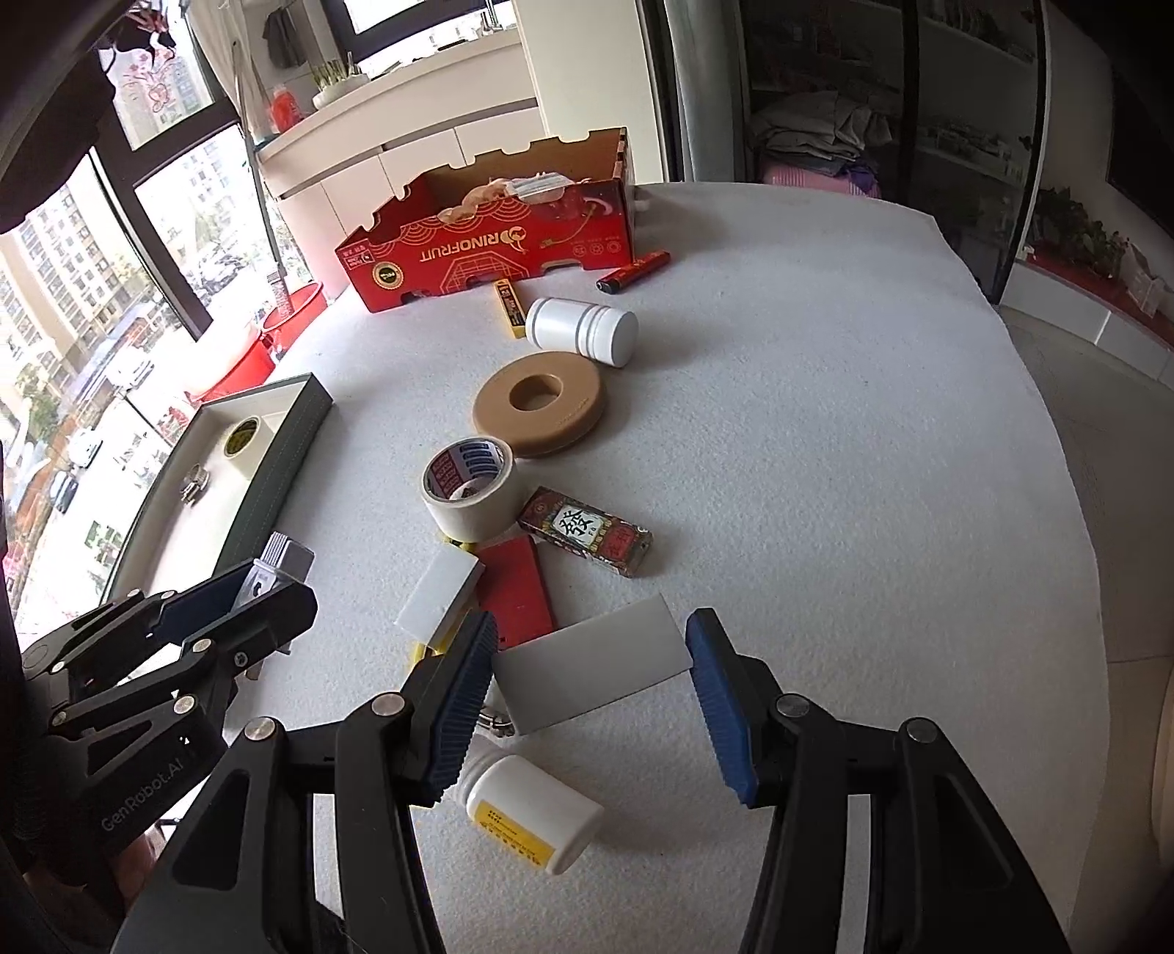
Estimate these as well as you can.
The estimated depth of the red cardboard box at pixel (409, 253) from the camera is 35.5 cm.
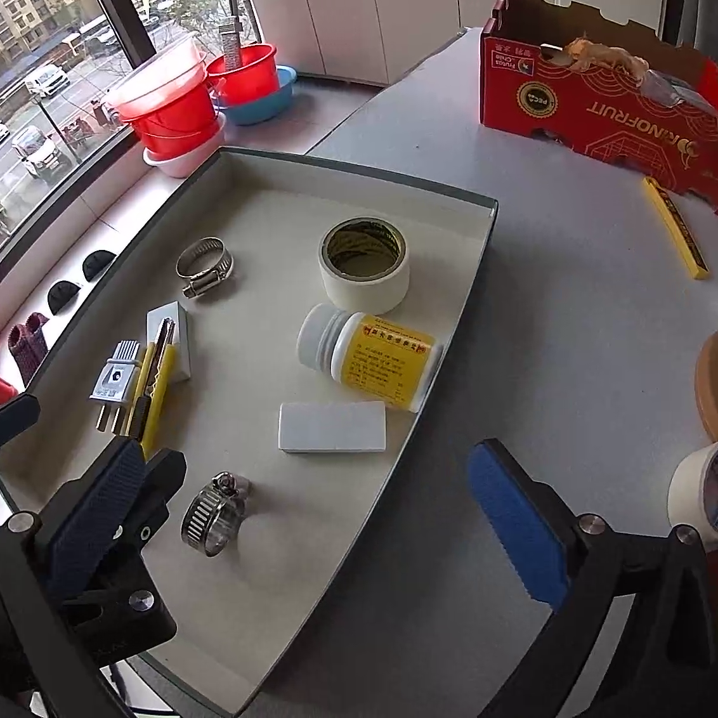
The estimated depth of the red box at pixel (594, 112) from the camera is 20.4 cm.
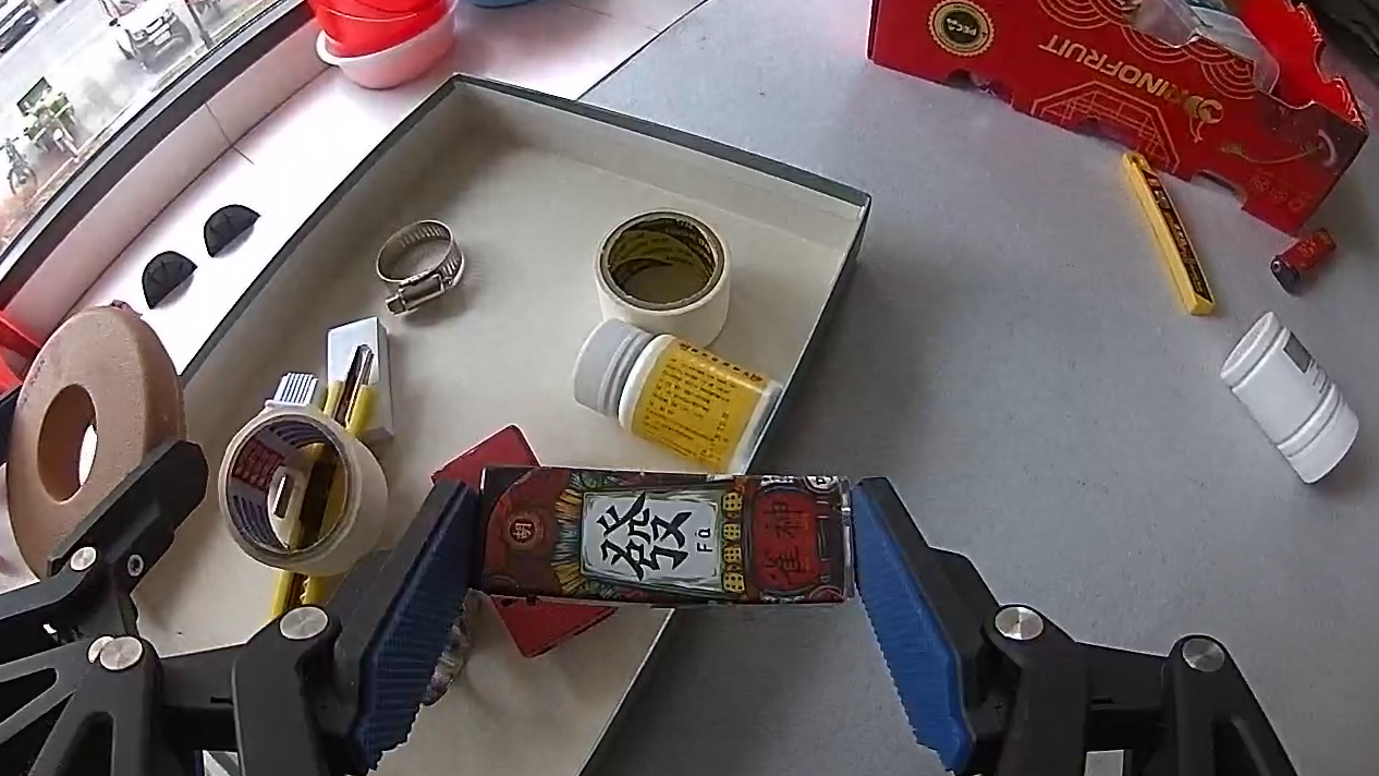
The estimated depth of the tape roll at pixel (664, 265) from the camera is 26.0 cm.
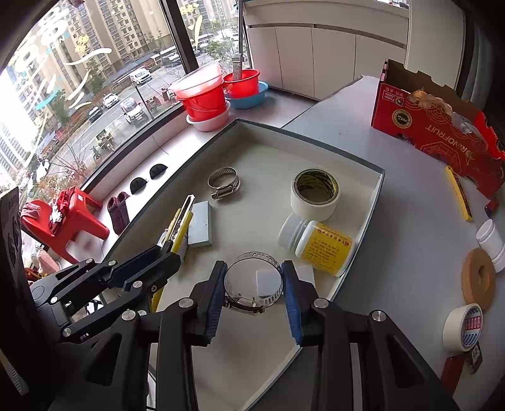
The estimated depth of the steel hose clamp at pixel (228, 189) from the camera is 20.9 cm.
